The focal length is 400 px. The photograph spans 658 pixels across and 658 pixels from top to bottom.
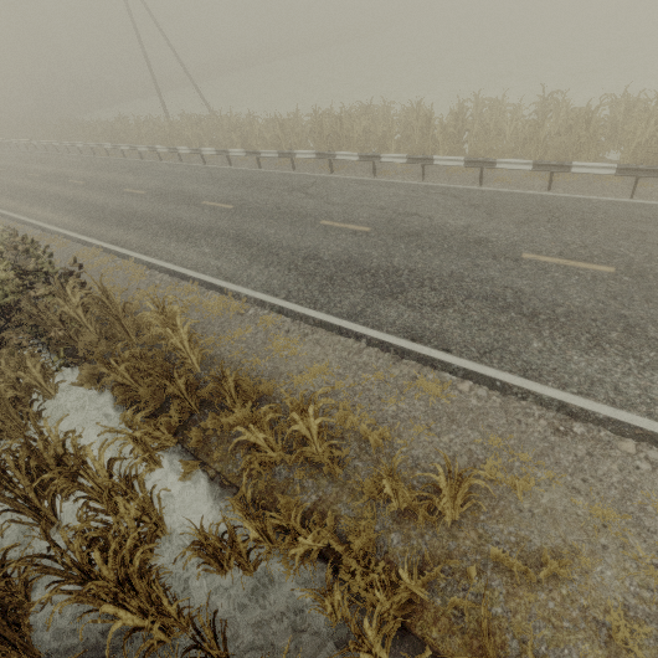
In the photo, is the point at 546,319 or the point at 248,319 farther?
the point at 248,319

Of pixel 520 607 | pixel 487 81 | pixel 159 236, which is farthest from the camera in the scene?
pixel 487 81

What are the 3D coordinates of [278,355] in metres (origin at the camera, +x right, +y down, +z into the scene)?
(-1.08, 0.55, 8.47)

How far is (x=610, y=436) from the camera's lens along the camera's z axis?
5.99 metres

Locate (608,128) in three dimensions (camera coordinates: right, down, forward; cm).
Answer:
(954, -687, 1344)

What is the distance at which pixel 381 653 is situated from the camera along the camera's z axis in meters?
4.50

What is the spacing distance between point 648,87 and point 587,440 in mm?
22403

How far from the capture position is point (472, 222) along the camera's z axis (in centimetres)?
1069

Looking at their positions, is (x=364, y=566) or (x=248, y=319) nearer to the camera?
(x=364, y=566)

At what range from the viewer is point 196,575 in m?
5.85

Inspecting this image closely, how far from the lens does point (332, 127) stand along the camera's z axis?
16.7m

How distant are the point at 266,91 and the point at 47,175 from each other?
2307cm

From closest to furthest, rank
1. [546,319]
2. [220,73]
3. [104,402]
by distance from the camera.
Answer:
[546,319] < [104,402] < [220,73]

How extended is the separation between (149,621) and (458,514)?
3834 mm

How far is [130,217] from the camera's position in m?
15.5

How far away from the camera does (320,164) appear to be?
674 inches

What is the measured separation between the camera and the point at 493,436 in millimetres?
6315

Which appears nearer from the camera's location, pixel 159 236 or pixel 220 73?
pixel 159 236

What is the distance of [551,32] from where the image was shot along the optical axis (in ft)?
114

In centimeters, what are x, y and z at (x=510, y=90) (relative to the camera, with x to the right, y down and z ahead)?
(1091, -1441, 2341)
